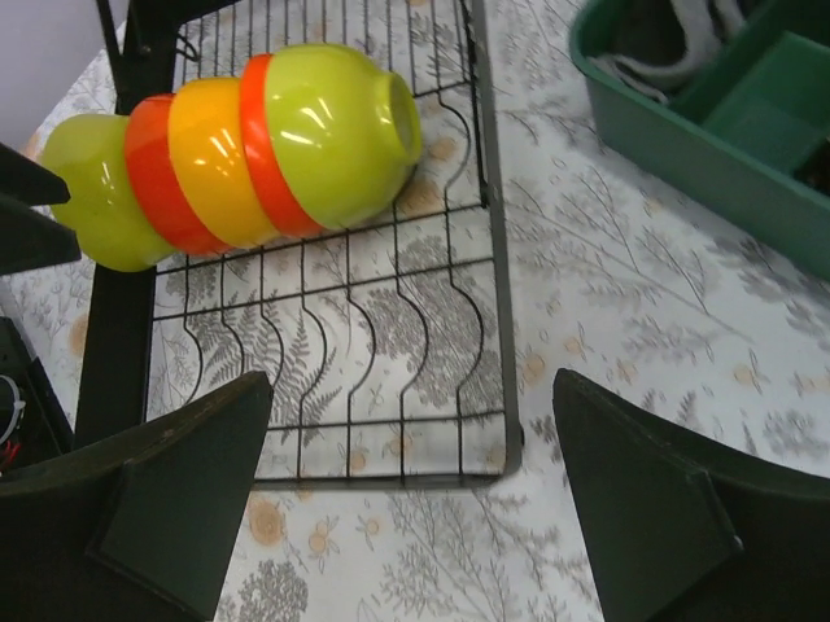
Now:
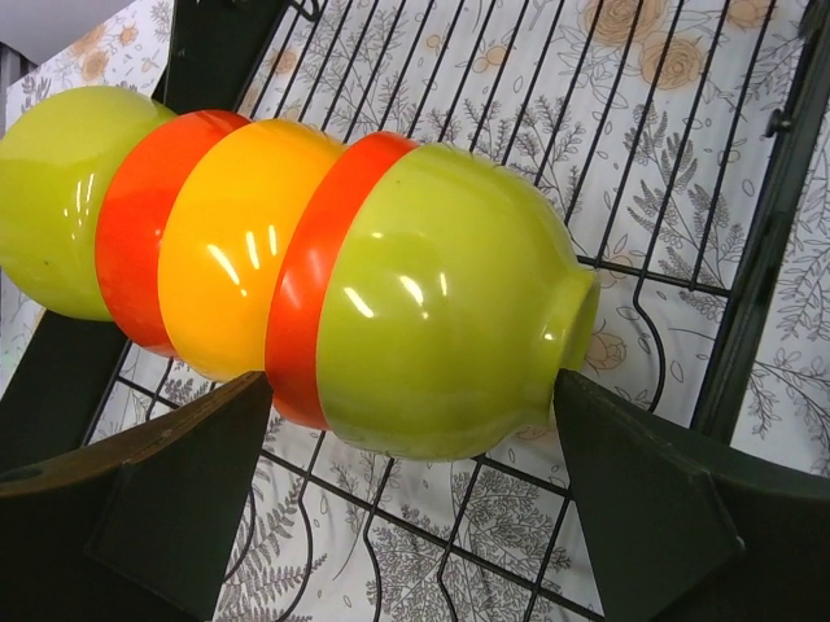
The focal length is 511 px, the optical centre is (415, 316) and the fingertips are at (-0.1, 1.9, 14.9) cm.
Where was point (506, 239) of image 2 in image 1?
[342, 69]
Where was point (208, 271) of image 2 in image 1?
[203, 169]
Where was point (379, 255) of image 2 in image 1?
[286, 106]
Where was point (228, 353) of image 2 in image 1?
[239, 206]
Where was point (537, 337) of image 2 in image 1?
[376, 105]
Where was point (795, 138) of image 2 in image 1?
out of view
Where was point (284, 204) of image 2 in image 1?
[224, 114]
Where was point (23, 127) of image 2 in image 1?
[52, 147]
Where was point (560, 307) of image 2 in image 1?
[381, 89]
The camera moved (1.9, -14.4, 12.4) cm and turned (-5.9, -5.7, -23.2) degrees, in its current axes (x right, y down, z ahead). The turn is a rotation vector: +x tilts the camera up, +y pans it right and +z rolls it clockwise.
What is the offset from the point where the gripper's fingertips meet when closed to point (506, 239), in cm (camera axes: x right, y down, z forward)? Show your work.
In image 1: (342, 69)
Lens distortion: small
Corrected for the turn = (342, 69) rotated by (5.9, 5.7, 23.2) degrees = (509, 2)
Parallax in y = 2 − 239 = -237 px
Pixels from centre = 2 − 316 = -314 px
Depth = (focal length × move down − pixels from centre × move ahead) / parallax = (511 × (-14.4) − (-314) × 12.4) / (-237) = (-7358.4 − (-3893.6)) / (-237) = -3464.8 / (-237) = 14.6 cm
Right of the camera = (x − centre x) × depth / focal length = (506 − 415) × 14.6 / 511 = 2.6 cm
Down from the camera = (y − centre y) × depth / focal length = (239 − 316) × 14.6 / 511 = -2.2 cm
Offset = (right, down, depth) − fingertips = (2.6, -2.2, 14.6) − (-0.1, 1.9, 14.9) = (2.7, -4.1, -0.3) cm
Between the fingers? no
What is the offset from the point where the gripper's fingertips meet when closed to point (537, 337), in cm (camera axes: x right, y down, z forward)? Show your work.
In image 1: (376, 105)
Lens distortion: small
Corrected for the turn = (376, 105) rotated by (5.9, 5.7, 23.2) degrees = (527, 53)
Parallax in y = 53 − 337 = -284 px
Pixels from centre = 53 − 316 = -263 px
Depth = (focal length × move down − pixels from centre × move ahead) / parallax = (511 × (-14.4) − (-263) × 12.4) / (-284) = (-7358.4 − (-3261.2)) / (-284) = -4097.2 / (-284) = 14.4 cm
Right of the camera = (x − centre x) × depth / focal length = (537 − 415) × 14.4 / 511 = 3.4 cm
Down from the camera = (y − centre y) × depth / focal length = (337 − 316) × 14.4 / 511 = 0.6 cm
Offset = (right, down, depth) − fingertips = (3.4, 0.6, 14.4) − (-0.1, 1.9, 14.9) = (3.5, -1.3, -0.5) cm
Between the fingers? maybe
